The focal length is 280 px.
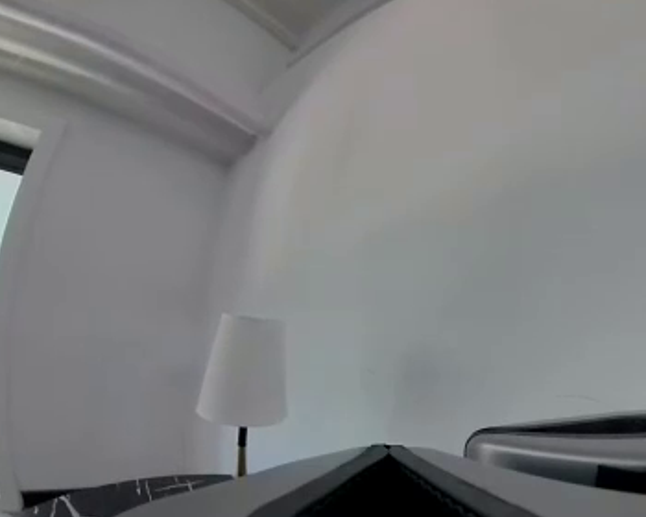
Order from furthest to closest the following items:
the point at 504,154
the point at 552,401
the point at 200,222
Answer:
the point at 200,222, the point at 504,154, the point at 552,401

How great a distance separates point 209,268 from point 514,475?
1.609 meters

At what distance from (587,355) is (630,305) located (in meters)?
0.105

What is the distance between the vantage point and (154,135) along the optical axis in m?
1.501

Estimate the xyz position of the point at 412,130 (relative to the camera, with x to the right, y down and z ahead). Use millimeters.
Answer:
(225, -351, 704)

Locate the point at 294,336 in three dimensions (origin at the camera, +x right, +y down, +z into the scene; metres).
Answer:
(-0.090, 0.231, 0.817)

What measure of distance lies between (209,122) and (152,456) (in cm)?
175.6

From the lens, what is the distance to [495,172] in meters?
0.496

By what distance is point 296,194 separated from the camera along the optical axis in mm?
1036

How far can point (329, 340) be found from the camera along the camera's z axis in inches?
27.78

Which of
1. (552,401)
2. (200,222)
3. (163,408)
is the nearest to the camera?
(552,401)

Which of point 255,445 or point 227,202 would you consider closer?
point 255,445

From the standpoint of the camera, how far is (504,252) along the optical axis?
17.31 inches

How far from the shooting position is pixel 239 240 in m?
1.302

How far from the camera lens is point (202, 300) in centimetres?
151.8

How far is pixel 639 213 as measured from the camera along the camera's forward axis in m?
0.275

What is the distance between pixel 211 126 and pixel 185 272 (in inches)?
31.03

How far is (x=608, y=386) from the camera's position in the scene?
24.6 cm

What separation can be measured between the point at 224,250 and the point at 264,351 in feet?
3.508

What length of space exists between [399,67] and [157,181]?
4.337ft

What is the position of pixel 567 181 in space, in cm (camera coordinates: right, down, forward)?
(42.4, -15.9, 38.2)

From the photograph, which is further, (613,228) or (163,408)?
(163,408)

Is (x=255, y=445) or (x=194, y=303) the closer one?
(x=255, y=445)
